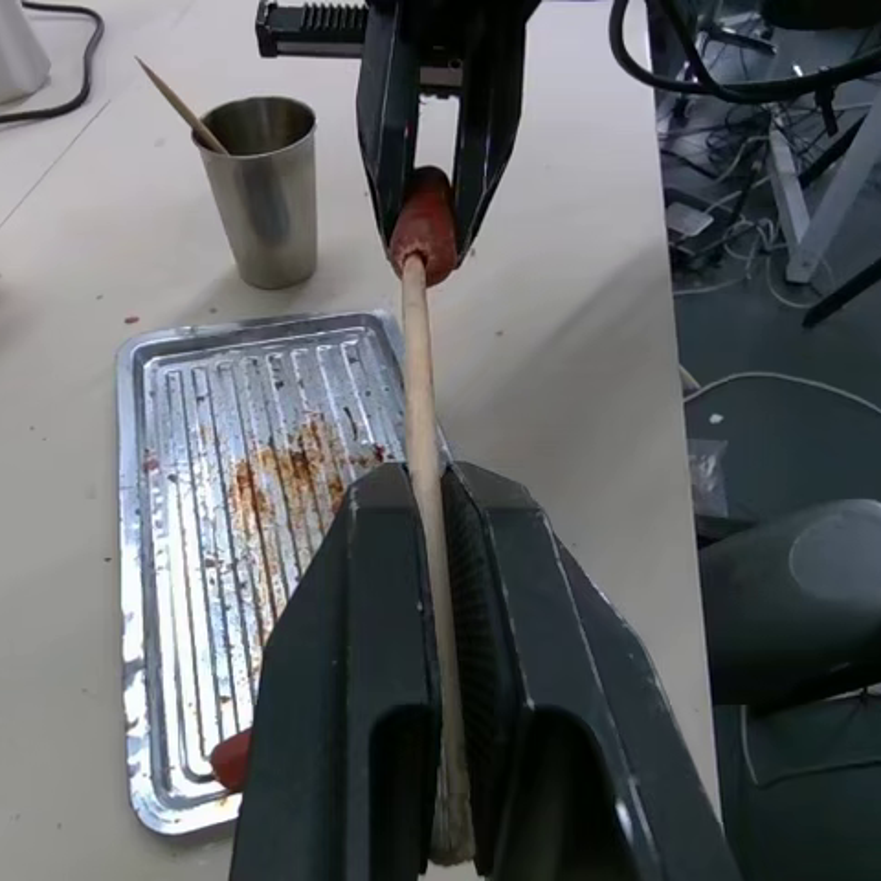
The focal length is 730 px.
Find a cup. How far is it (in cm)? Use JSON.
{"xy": [257, 189], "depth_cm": 35.2}
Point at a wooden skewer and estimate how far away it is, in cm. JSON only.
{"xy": [421, 395], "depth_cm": 10.8}
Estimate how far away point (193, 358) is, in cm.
36.7
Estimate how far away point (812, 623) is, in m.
0.41
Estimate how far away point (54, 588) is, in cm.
29.1
